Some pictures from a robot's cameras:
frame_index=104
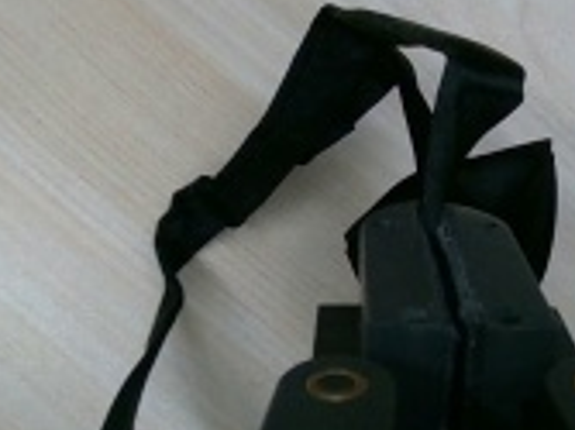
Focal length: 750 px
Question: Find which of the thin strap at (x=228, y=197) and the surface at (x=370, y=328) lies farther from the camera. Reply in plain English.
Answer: In this photo, of the thin strap at (x=228, y=197) and the surface at (x=370, y=328), the more distant one is the thin strap at (x=228, y=197).

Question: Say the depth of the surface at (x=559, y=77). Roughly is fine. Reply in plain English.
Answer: The depth of the surface at (x=559, y=77) is 19 cm.

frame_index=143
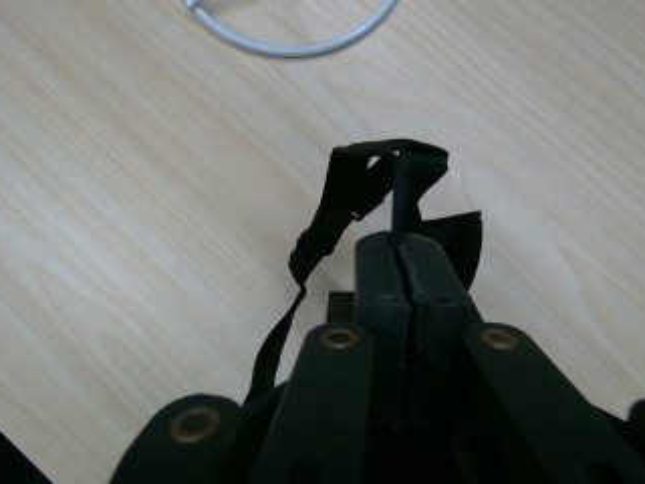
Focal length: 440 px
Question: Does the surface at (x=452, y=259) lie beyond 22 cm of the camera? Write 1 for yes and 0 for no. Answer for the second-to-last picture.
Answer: 0

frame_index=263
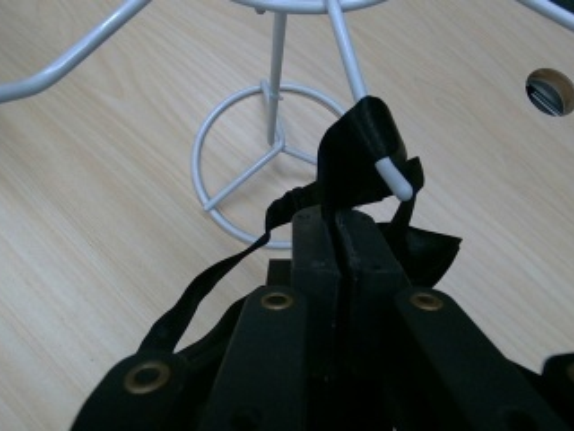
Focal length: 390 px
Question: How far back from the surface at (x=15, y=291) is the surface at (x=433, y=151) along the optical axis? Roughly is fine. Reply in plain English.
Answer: Along the depth axis, the surface at (x=433, y=151) lies beyond the surface at (x=15, y=291) by 5 cm.

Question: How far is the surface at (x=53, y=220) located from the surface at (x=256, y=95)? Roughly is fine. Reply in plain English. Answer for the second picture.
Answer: Between the surface at (x=53, y=220) and the surface at (x=256, y=95), the distance is 12 cm.

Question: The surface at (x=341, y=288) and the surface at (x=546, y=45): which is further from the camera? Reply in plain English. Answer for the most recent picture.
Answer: Ranking the surface at (x=341, y=288) and the surface at (x=546, y=45) by depth, the farther comes out as the surface at (x=546, y=45).

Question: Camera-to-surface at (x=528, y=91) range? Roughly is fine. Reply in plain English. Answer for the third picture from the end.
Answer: The range from the camera to the surface at (x=528, y=91) is 19 cm.

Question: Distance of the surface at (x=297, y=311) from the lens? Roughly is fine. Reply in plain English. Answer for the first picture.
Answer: From where the picture was taken, the surface at (x=297, y=311) is about 19 cm away.

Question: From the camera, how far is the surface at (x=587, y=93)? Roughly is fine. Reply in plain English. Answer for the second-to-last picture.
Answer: The camera is separated from the surface at (x=587, y=93) by 24 cm.

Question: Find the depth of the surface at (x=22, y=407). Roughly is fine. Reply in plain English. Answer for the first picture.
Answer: Seen from the camera, the surface at (x=22, y=407) lies at a depth of 19 cm.

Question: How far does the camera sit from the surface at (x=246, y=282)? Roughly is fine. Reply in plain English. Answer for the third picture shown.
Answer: The surface at (x=246, y=282) is at a depth of 28 cm.

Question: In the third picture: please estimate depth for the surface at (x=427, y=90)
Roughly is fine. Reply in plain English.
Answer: The distance from the camera to the surface at (x=427, y=90) comes out to 33 cm.

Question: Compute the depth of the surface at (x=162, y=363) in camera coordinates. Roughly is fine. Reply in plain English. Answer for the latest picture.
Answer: The distance from the camera to the surface at (x=162, y=363) comes out to 6 cm.

